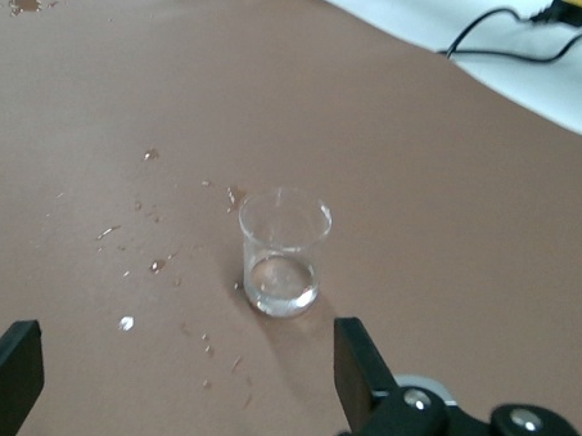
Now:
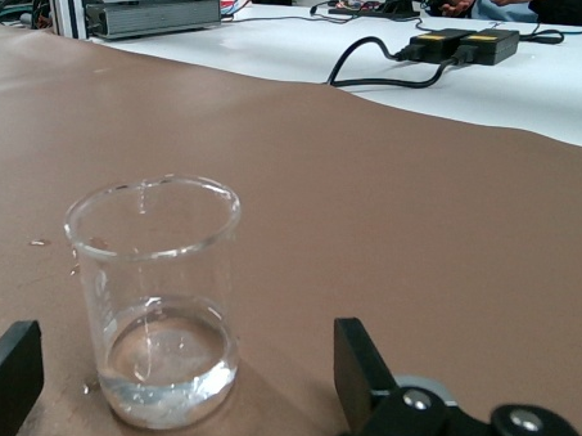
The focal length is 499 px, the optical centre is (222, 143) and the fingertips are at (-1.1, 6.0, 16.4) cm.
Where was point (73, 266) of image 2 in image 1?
[229, 206]
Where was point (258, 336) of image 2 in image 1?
[332, 277]
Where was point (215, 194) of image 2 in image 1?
[320, 212]
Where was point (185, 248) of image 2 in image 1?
[299, 248]
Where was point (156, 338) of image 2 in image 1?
[275, 269]
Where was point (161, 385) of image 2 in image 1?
[275, 296]
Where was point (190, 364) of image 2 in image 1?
[291, 289]
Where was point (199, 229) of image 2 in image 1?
[308, 231]
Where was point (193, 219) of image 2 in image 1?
[306, 222]
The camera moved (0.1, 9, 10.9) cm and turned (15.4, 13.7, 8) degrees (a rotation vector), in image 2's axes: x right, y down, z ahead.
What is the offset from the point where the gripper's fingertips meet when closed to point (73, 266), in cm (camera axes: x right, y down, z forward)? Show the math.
Same point in image 1: (229, 206)
Lens distortion: small
Without the rotation = (229, 206) rotated by (-15.4, -13.7, -8) degrees = (123, 361)
Shift in y = 361 − 266 = 95 px
Pixels from centre = 361 − 143 = 218 px
Depth = (focal length × move down − pixels from centre × move ahead) ÷ shift = (499 × 9 − 218 × 10.9) ÷ 95 = (4491 − 2376.2) ÷ 95 = 2114.8 ÷ 95 = 22.3 cm
Right of the camera = (x − centre x) × depth ÷ focal length = (73 − 222) × 22.3 ÷ 499 = -6.7 cm
Down from the camera = (y − centre y) × depth ÷ focal length = (266 − 143) × 22.3 ÷ 499 = 5.5 cm
From the fingertips = (right, down, depth) − fingertips = (-6.7, 5.5, 22.3) − (-1.1, 6.0, 16.4) = (-5.6, -0.5, 5.9) cm
If I closed now, would that point be between the fingertips? no
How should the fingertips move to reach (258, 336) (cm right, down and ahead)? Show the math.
Same point in image 1: (332, 277)
Lens distortion: small
Without the rotation = (332, 277) rotated by (-15.4, -13.7, -8) degrees = (245, 419)
Shift in y = 419 − 336 = 83 px
Pixels from centre = 419 − 143 = 276 px
Depth = (focal length × move down − pixels from centre × move ahead) ÷ shift = (499 × 9 − 276 × 10.9) ÷ 83 = (4491 − 3008.4) ÷ 83 = 1482.6 ÷ 83 = 17.9 cm
Right of the camera = (x − centre x) × depth ÷ focal length = (258 − 222) × 17.9 ÷ 499 = 1.3 cm
Down from the camera = (y − centre y) × depth ÷ focal length = (336 − 143) × 17.9 ÷ 499 = 6.9 cm
From the fingertips = (right, down, depth) − fingertips = (1.3, 6.9, 17.9) − (-1.1, 6.0, 16.4) = (2.4, 0.9, 1.5) cm
If I closed now, would that point be between the fingertips? maybe
